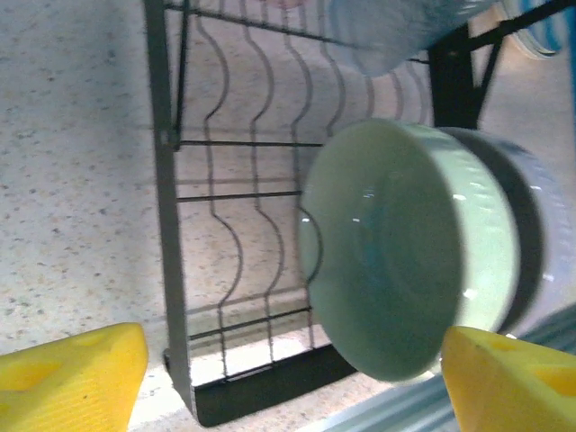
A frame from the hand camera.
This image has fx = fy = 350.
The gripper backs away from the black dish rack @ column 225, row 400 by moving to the right.
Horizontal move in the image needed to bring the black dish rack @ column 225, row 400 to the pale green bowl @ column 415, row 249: right.
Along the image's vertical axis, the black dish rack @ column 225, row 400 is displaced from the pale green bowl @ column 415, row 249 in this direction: down.
